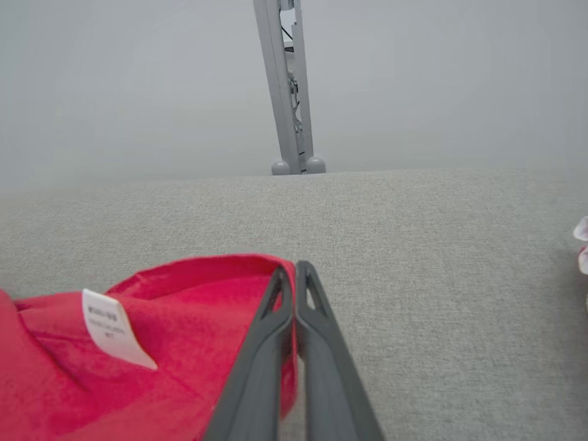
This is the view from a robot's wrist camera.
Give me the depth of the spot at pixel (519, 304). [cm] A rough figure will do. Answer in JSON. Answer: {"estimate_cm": 18}
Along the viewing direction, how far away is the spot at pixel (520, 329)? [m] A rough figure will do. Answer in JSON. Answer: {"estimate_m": 0.17}
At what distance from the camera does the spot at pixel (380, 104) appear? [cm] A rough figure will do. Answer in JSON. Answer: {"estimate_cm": 55}
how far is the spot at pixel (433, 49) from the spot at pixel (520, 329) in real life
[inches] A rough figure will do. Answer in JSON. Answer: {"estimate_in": 18}
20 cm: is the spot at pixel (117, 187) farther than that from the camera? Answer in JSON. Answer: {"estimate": true}
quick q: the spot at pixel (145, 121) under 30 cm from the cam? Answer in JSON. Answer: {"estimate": false}
